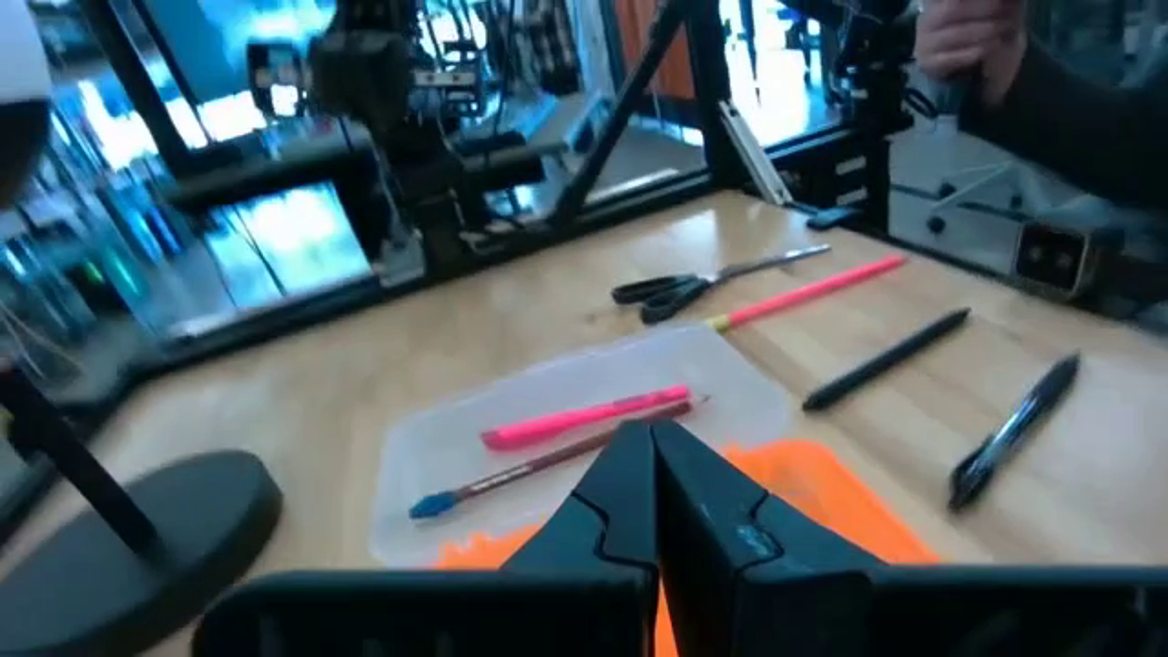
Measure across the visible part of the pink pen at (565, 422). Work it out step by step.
Physical size ≈ 13.6 cm
Endpoints: (485, 444), (688, 390)
Size in the image = √((688 - 485)² + (444 - 390)²) = 210 px
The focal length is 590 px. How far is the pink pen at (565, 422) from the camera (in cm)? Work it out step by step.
Distance from the camera = focal length · physical size / size in the image = 590 · 13.6 / 210 = 38.2 cm
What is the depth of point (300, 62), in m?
0.46
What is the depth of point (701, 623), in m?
0.07
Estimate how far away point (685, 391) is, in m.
0.38
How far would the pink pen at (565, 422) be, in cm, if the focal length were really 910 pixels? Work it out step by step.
Distance from the camera = focal length · physical size / size in the image = 910 · 13.6 / 210 = 58.9 cm
